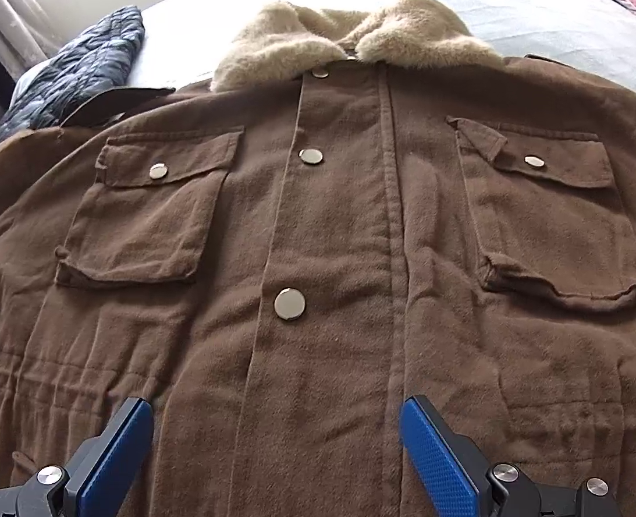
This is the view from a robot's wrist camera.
Input: Estimate, in the real 3D scene, the distance from the spot at (x=106, y=323) to the spot at (x=384, y=480). I need it in centimeters.
Output: 15.4
Input: Range to the spot at (x=106, y=323), in centimeters?
Output: 16.2
Input: How far does the spot at (x=552, y=289) lie from the point of view of this shot, in centimeters?
Output: 14.4
Input: the spot at (x=384, y=480) vs the spot at (x=312, y=291), which is further away
Output: spot at (x=312, y=291)
Input: Need the camera-distance difference: the spot at (x=400, y=36) minus the spot at (x=468, y=399). I need it in centimeters.
Output: 13.5
Input: Quick check: how far is the spot at (x=203, y=83) from the spot at (x=552, y=289), in centimeters?
Output: 34.9
Input: How far would I have to move to get from the spot at (x=400, y=36) to the spot at (x=312, y=291) in a straight line, in centimeters?
Output: 23.1
